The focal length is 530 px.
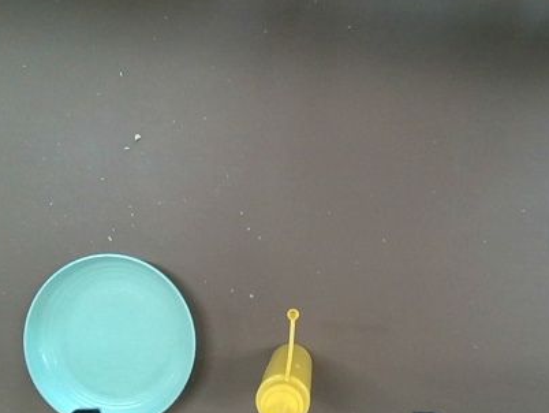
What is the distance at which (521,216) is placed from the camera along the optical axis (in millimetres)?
585

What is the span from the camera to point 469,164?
0.594 meters

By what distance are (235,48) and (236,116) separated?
3.16 inches

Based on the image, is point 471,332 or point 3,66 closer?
point 471,332

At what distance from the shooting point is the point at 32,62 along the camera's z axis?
2.127ft

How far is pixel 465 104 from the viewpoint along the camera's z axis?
1.963 ft

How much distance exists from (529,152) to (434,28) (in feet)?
0.584

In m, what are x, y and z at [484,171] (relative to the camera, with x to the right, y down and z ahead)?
(0.238, -0.039, 0.592)

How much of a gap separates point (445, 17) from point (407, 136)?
144 mm

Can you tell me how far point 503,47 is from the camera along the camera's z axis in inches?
23.56

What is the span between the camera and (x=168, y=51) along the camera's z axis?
63.3 cm

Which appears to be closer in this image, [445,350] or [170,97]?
[445,350]

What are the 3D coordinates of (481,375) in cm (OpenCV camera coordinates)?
(23.4, 19.0, 57.7)

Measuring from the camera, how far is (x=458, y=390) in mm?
578

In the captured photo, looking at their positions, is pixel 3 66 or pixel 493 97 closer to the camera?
pixel 493 97

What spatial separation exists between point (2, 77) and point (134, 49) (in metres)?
0.164

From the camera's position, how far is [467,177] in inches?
23.34

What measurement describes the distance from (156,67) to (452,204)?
0.378 m

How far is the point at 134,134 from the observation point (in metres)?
0.631

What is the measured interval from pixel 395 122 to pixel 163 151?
0.888 ft

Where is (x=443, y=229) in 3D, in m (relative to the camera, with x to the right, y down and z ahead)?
(0.192, 0.026, 0.592)
